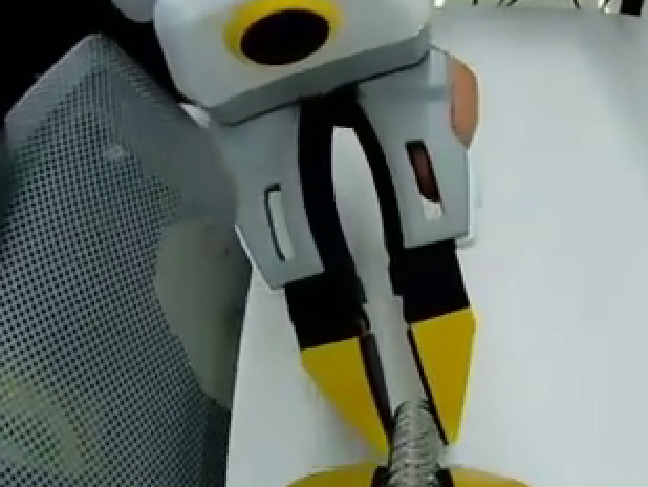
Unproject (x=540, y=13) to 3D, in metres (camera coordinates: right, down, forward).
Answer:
(0.228, -0.265, 0.408)

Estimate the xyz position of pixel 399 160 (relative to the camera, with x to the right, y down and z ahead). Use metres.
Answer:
(0.024, -0.027, 0.141)

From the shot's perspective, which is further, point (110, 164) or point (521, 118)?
point (521, 118)

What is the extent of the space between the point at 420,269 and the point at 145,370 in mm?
170

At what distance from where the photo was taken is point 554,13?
404 millimetres

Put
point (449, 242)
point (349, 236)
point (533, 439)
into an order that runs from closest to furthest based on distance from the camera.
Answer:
point (449, 242) < point (533, 439) < point (349, 236)

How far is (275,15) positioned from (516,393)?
8.00 inches

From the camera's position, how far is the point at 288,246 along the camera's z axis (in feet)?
0.49

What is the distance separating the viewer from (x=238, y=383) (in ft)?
0.80

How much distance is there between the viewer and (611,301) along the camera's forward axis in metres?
0.22

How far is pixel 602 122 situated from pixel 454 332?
27.2 centimetres

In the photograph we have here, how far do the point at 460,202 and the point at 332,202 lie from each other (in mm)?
49

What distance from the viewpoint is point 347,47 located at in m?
0.12

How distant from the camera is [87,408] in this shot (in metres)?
0.19

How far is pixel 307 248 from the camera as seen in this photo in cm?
14.7

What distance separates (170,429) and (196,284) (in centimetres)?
9.1

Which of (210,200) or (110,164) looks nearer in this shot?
(110,164)

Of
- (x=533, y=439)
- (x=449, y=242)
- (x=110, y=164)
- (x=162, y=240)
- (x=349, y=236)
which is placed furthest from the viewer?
(x=349, y=236)

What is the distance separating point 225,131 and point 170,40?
5.5cm

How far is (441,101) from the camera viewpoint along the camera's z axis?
136 millimetres

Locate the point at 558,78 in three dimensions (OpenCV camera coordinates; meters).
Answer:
(0.201, -0.151, 0.335)

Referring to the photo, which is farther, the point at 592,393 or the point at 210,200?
the point at 210,200

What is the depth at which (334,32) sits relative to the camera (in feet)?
0.35
